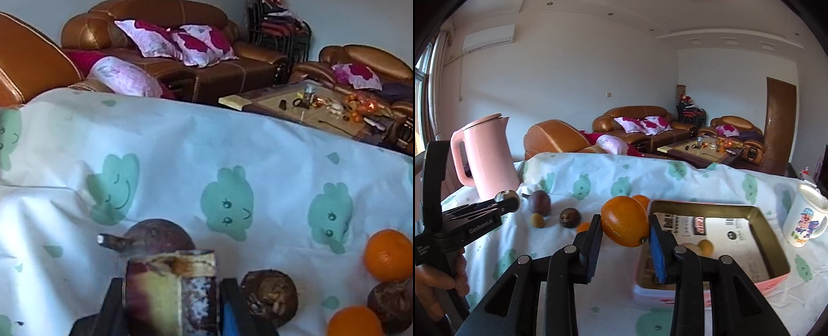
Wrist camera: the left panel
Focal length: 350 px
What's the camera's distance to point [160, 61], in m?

2.12

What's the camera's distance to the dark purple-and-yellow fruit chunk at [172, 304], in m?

0.10

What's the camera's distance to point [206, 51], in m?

2.71

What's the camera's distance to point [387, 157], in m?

0.32

